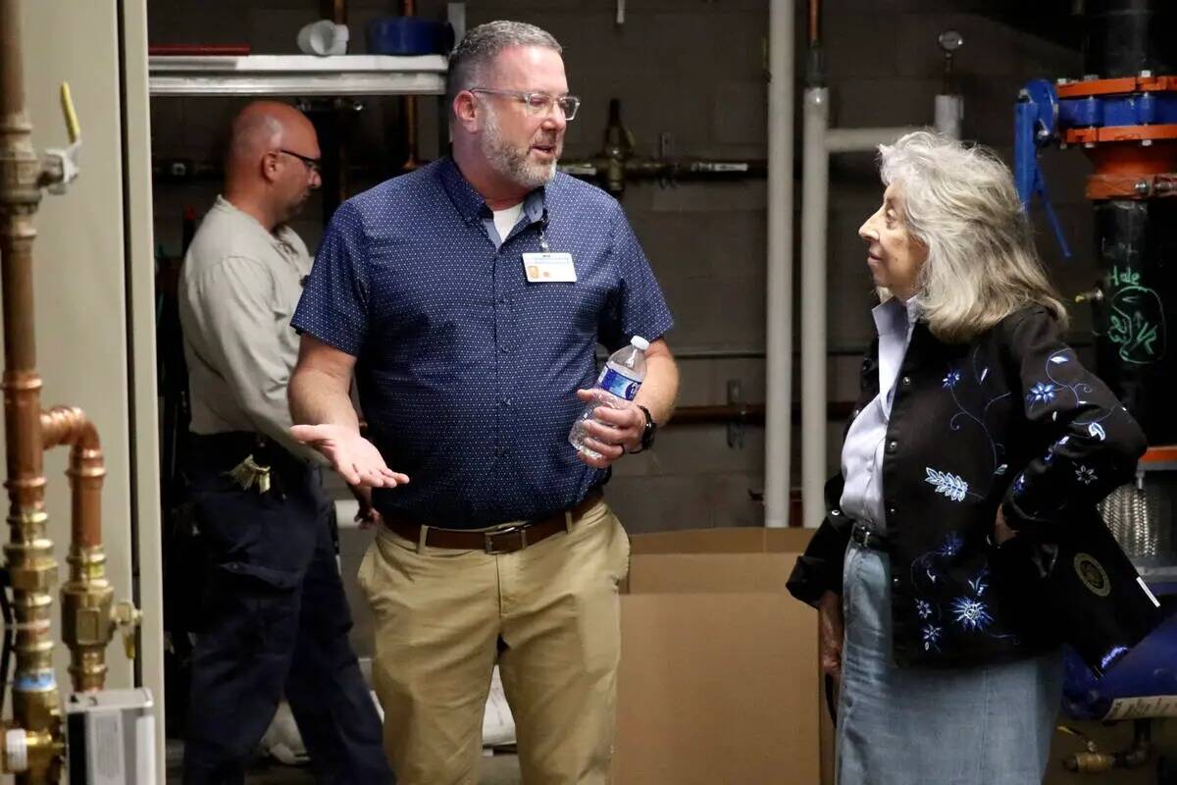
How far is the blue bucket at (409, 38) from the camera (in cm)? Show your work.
Edges: (365, 37), (454, 37)
Actual span ≈ 20.2 cm
Apparent span = 454 - 365 = 89 px
Focal length ≈ 3250 px
Distance from the camera = focal length * actual span / apparent span = 3250 * 20.2 / 89 = 737.6 cm
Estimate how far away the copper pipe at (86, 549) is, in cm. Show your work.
Edges: (68, 407), (98, 689)
Actual span ≈ 25.1 cm
Apparent span = sqrt((98 - 68)^2 + (689 - 407)^2) = 284 px
Distance from the camera = focal length * actual span / apparent span = 3250 * 25.1 / 284 = 287.2 cm
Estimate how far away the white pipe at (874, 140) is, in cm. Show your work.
Edges: (826, 132), (916, 129)
Actual span ≈ 23.8 cm
Apparent span = sqrt((916 - 826)^2 + (132 - 129)^2) = 90 px
Distance from the camera = focal length * actual span / apparent span = 3250 * 23.8 / 90 = 859.4 cm
